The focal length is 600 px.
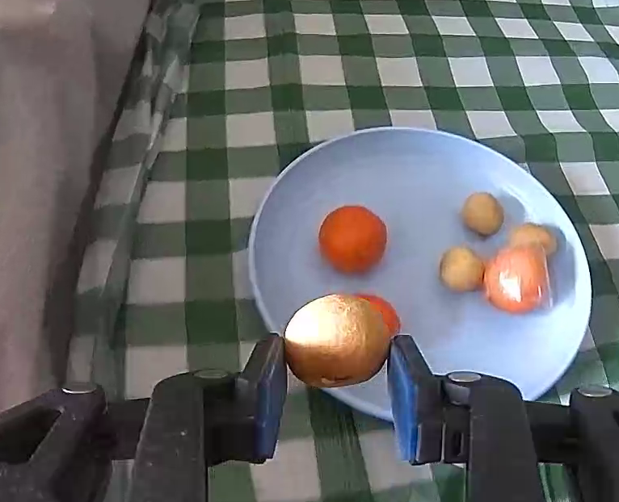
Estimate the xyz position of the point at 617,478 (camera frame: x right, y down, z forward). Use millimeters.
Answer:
(39, 30, 66)

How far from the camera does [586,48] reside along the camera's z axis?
1.583ft

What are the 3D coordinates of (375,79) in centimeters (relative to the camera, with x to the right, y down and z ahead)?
(5.0, -13.2, 44.8)

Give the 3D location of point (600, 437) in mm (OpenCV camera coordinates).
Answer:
(42, 28, 78)

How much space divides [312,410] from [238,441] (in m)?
0.208

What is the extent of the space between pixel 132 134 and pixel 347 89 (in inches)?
6.46

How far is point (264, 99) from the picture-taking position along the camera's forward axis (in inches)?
16.81

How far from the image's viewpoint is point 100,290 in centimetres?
30.6

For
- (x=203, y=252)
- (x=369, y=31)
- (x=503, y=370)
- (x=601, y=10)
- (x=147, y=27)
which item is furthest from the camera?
(x=601, y=10)

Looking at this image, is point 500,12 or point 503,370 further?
point 500,12

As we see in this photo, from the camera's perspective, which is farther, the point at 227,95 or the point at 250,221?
the point at 227,95

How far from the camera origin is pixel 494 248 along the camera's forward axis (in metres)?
0.357

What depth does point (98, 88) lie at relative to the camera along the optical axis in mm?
338

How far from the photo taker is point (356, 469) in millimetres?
286

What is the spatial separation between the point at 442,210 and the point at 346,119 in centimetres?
10.3

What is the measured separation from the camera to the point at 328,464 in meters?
0.287

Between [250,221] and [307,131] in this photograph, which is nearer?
[250,221]

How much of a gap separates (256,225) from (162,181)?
88 millimetres

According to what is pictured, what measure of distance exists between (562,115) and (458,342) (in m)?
0.235

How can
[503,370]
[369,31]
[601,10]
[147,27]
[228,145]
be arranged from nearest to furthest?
[503,370] → [228,145] → [147,27] → [369,31] → [601,10]

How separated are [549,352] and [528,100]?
0.231 meters

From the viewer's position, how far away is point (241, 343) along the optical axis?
322 mm

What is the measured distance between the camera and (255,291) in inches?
12.14
